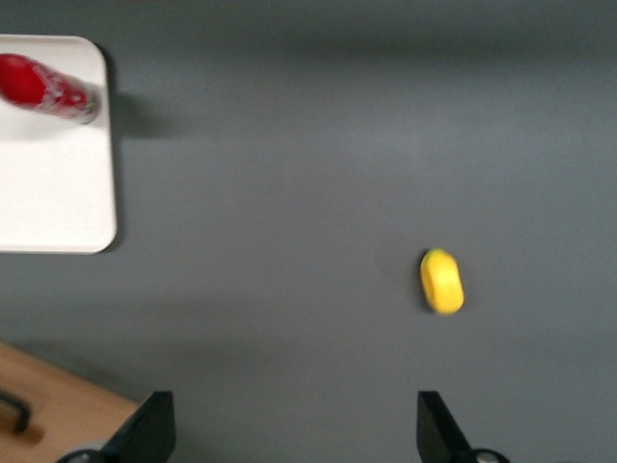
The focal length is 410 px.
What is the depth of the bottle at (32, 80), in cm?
41.0
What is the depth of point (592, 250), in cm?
55.9
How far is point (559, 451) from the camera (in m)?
0.612
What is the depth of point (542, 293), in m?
0.569
